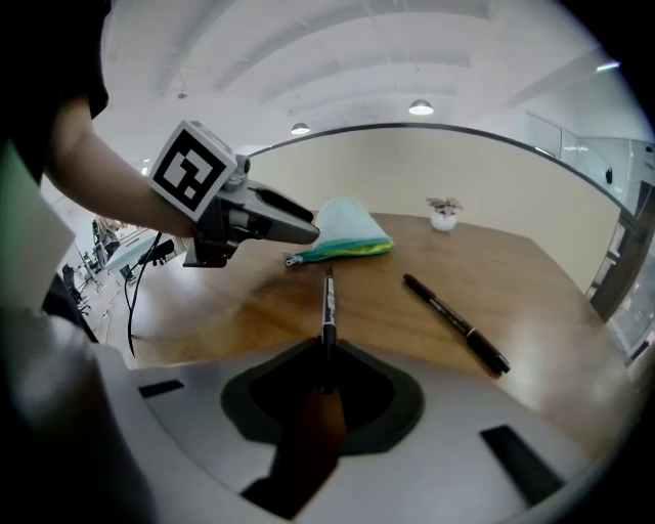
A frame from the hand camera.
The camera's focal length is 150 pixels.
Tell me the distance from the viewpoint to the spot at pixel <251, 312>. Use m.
Estimated at 0.164m.
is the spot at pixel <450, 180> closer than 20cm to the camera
no
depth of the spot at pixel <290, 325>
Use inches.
I'd say 5.8in.
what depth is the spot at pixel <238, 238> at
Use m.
It's about 0.176m away.
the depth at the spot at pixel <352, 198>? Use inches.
Roughly 19.1in.
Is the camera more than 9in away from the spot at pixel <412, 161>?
yes
